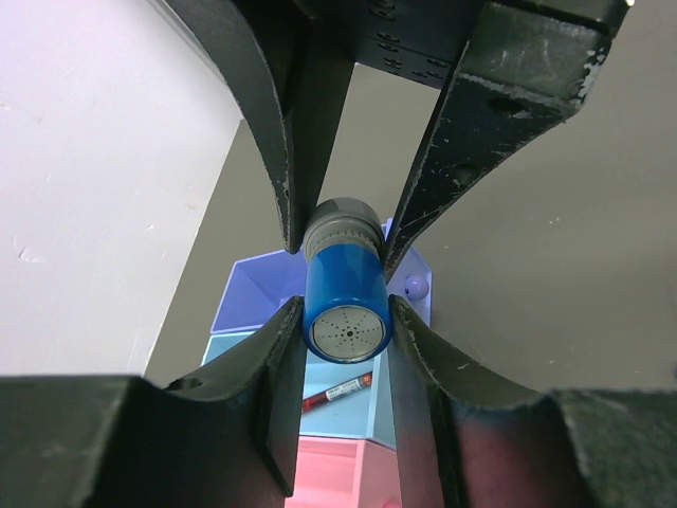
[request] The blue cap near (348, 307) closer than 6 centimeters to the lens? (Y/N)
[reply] N
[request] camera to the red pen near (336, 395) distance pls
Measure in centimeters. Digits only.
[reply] 32.6
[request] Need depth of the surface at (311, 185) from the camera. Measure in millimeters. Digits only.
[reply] 156
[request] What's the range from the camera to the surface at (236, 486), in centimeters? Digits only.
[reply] 6.6
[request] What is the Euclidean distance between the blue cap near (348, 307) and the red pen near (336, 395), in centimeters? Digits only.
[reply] 23.0
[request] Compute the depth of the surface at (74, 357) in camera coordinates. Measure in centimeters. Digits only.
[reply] 43.8
